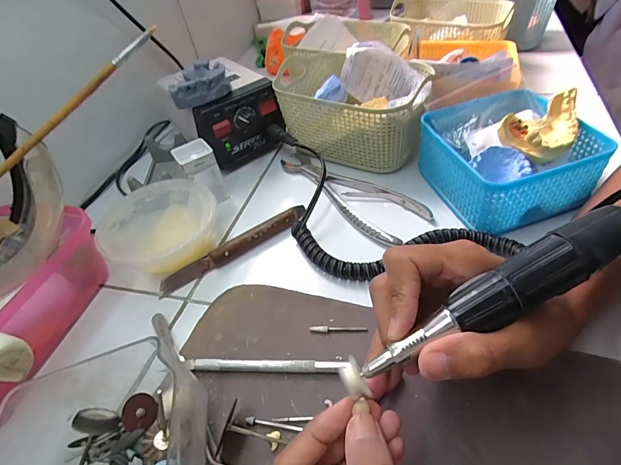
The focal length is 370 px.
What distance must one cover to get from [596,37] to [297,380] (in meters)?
1.755

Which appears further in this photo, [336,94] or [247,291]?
[336,94]

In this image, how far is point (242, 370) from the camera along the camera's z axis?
26.7cm

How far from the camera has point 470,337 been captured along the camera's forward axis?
0.170 meters

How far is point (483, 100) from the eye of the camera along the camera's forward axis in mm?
359

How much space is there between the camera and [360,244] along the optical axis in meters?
0.351

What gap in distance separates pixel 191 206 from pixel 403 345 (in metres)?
0.262

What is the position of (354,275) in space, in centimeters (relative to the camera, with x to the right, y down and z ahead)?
(3.8, 3.6, 30.8)

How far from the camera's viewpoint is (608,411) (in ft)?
0.686

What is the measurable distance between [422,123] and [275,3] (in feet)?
1.799

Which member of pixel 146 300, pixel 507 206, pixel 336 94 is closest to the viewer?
pixel 507 206

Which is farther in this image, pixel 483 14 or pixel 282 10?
pixel 282 10

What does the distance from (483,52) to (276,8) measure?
1.481ft

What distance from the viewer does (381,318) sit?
0.202 m

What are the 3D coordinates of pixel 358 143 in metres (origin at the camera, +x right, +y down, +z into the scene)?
(0.052, -0.094, 0.383)

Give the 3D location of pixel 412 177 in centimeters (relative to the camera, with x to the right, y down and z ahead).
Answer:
(11.1, -5.9, 38.9)

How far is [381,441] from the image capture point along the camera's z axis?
170mm

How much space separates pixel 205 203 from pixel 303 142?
0.458ft

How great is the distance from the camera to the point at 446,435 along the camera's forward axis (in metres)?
0.218

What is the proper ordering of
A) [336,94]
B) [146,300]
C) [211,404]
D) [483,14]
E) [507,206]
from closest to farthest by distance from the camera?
[211,404] → [507,206] → [146,300] → [336,94] → [483,14]

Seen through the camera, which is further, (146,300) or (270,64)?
(270,64)

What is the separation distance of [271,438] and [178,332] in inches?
4.69

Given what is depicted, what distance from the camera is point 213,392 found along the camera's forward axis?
26.3cm
